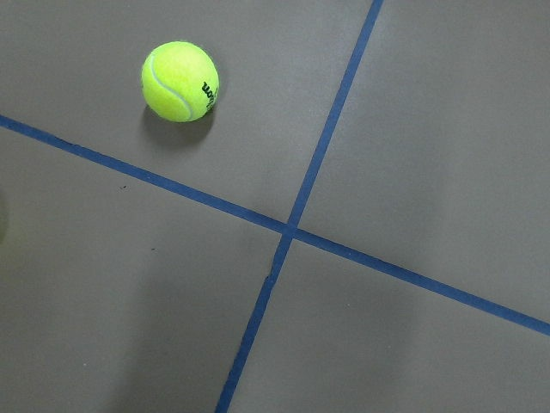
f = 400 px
Q1. I'm about to grab the ball @ (x=180, y=82). How wide is it? Use a full sentence.
A1. The true width of the ball @ (x=180, y=82) is 0.064 metres.

